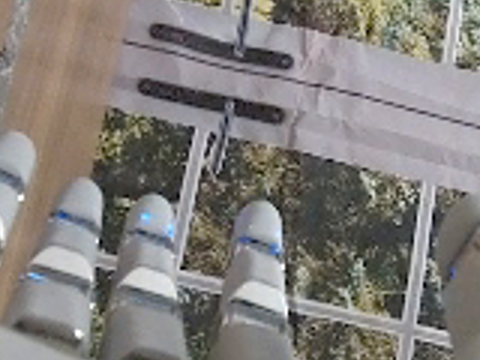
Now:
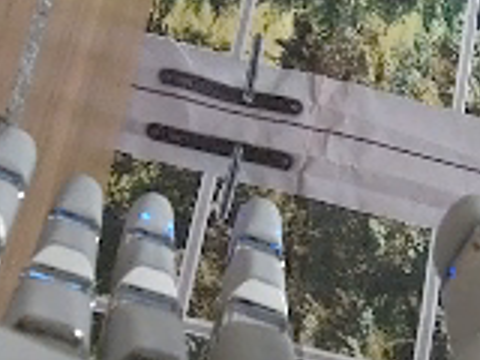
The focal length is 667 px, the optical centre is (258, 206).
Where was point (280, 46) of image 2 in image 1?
[271, 1]
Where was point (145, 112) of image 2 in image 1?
[135, 67]
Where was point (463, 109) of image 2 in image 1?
[453, 63]
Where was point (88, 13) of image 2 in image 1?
out of view
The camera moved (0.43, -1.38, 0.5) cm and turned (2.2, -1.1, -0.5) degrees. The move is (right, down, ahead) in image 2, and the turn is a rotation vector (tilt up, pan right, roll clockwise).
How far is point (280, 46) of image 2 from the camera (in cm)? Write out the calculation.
Match in image 1: (271, 1)
Lens distortion: small, but non-square pixels can throw off triangulation
Estimated depth ≈ 58.7 cm
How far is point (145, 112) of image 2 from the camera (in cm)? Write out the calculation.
Match in image 1: (135, 67)
Lens distortion: small, but non-square pixels can throw off triangulation
Estimated depth ≈ 56.5 cm
